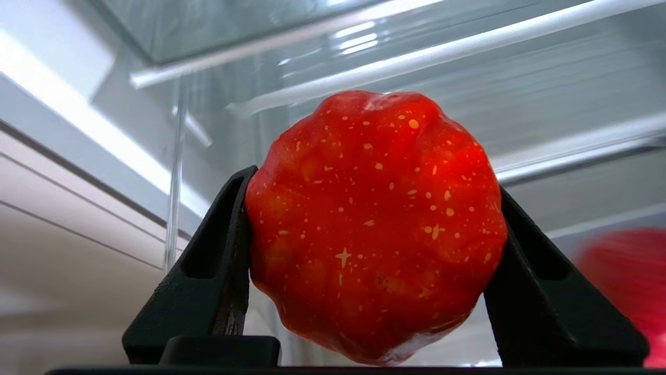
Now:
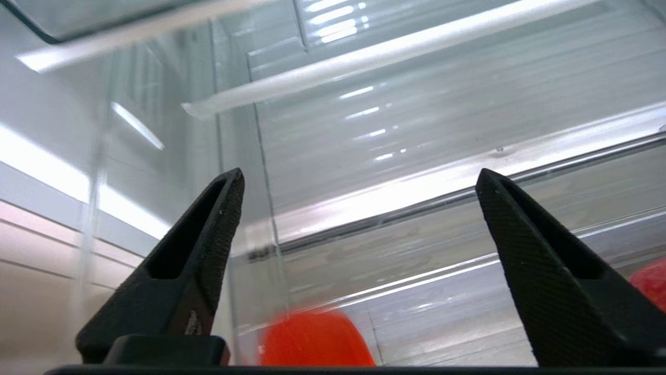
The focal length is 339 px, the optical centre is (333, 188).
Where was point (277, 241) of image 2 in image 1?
hidden
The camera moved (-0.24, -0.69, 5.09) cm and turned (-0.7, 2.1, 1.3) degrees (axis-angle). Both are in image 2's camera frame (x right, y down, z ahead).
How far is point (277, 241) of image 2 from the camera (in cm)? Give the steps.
Same point in image 1: hidden, so can't triangulate
Depth by eye ≈ 31.1 cm
